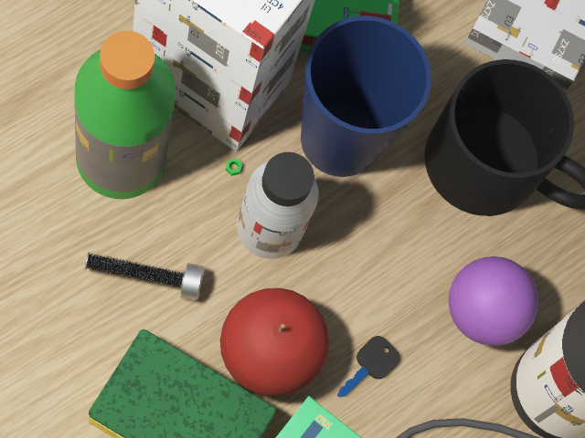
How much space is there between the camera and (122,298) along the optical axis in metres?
0.992

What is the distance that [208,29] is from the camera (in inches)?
35.35

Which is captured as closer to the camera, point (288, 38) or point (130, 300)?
point (288, 38)

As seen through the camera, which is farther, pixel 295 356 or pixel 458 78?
pixel 458 78

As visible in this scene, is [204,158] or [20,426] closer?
[20,426]

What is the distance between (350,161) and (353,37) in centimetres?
8.0

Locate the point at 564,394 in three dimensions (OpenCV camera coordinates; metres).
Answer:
(0.159, 0.103, 0.915)

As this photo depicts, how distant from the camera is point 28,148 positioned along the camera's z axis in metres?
1.015

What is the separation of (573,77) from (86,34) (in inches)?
12.91

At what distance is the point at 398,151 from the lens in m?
1.047

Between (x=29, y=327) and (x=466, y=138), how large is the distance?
1.035ft

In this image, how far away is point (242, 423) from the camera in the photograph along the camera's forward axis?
949mm

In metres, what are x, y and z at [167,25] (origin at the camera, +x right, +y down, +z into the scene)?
(-0.074, -0.115, 0.928)

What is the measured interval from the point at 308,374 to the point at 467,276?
0.395 ft

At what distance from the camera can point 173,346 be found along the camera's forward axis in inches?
37.75

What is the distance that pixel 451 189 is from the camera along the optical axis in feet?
3.350

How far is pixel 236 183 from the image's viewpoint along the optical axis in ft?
3.364

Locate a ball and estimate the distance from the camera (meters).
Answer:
(493,300), 0.965 meters
